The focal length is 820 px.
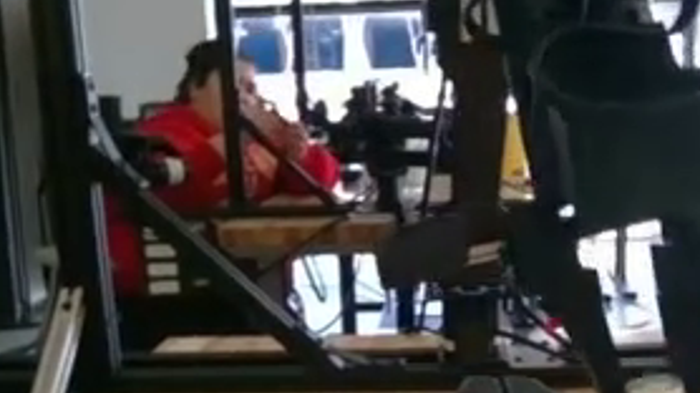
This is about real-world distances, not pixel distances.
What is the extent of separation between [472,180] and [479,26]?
0.106 m

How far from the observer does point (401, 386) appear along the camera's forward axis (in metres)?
0.754

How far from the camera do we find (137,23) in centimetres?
402.4

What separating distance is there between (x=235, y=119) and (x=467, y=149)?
1.412 metres

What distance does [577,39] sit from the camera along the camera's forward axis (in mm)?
269

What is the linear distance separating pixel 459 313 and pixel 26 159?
3.293 m

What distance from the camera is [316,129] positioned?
2.198 m

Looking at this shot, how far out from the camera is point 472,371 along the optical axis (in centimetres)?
74.4

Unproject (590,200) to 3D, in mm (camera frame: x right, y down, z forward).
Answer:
(79, 1, 263)

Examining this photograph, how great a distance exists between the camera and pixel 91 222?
0.774 meters

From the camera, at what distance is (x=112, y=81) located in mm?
4063

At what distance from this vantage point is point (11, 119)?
12.113 feet

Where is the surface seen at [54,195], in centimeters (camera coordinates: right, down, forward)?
(-26.3, 0.1, 77.4)

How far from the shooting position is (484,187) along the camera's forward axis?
0.555 meters

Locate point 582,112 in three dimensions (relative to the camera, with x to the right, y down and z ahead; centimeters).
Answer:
(7.5, -2.7, 26.2)
